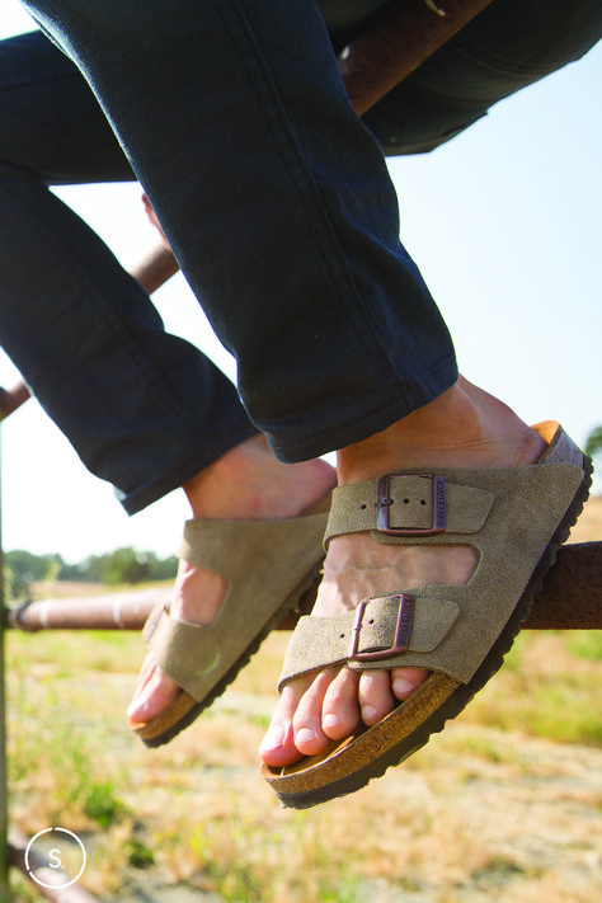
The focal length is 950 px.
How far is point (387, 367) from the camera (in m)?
0.449
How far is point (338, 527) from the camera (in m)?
0.528
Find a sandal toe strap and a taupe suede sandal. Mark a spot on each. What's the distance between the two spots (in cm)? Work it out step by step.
Sandal toe strap: at (371, 635), depth ≈ 47.8 cm
Taupe suede sandal: at (434, 614), depth ≈ 47.2 cm
Difference in the image plane ≈ 3.3 cm
Depth difference = 47.8 − 47.2 = 0.6 cm
Total distance = √(difference in the image plane² + depth difference²) = √(3.3² + 0.6²) = 3.4 cm
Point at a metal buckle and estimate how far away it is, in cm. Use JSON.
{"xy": [387, 503], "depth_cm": 50.0}
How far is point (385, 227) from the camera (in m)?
0.465
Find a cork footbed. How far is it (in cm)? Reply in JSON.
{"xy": [438, 687], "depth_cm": 46.0}
